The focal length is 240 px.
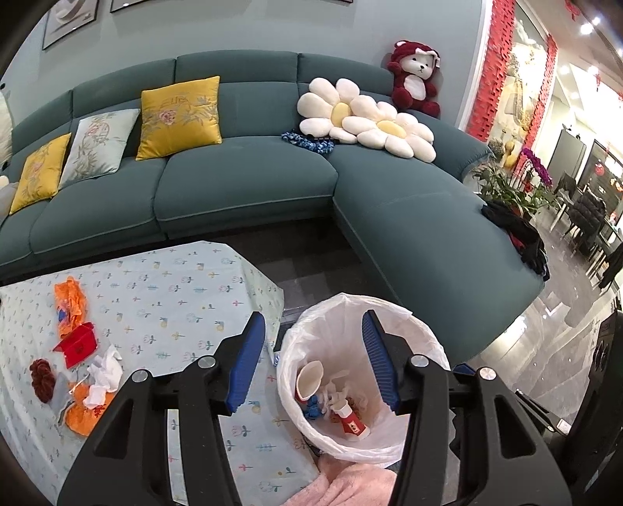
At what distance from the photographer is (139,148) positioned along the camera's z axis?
82.5 centimetres

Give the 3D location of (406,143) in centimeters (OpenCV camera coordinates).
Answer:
(47.0, -54.3, 104.2)

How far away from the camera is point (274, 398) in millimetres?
265

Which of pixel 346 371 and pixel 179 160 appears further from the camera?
pixel 179 160

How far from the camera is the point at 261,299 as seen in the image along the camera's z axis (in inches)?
19.54

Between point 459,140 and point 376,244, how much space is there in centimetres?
100.0

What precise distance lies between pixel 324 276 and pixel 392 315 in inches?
25.42

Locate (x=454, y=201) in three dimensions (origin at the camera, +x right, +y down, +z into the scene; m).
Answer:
(0.531, -0.193, 0.765)

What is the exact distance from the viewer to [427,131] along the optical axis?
1120 mm

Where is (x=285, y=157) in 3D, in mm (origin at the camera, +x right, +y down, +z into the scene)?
(-107, -377, 888)

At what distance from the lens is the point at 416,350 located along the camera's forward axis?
1.138 ft

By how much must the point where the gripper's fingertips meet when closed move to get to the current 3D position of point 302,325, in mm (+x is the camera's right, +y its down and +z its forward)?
(-14, 66, 189)

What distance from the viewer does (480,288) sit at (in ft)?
1.625

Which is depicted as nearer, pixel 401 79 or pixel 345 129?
pixel 345 129

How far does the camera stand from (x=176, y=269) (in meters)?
0.396

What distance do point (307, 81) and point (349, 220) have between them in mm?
968

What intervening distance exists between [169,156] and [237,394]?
1148mm

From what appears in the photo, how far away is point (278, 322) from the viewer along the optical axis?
1.756 feet

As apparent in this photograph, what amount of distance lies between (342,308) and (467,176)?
1.205m

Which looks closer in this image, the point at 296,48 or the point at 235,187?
the point at 235,187

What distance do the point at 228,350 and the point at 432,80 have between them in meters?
1.994

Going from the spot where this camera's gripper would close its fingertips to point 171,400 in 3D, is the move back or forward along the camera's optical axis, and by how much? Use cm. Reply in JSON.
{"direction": "back", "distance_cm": 6.8}

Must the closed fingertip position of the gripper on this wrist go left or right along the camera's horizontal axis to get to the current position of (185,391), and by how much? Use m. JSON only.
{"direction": "left", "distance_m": 0.041}

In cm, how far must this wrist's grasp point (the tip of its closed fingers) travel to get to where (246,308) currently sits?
25.8

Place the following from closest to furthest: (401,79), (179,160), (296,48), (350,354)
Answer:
(350,354), (179,160), (296,48), (401,79)

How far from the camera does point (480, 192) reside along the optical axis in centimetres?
132.2

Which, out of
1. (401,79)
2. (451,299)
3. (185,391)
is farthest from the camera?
(401,79)
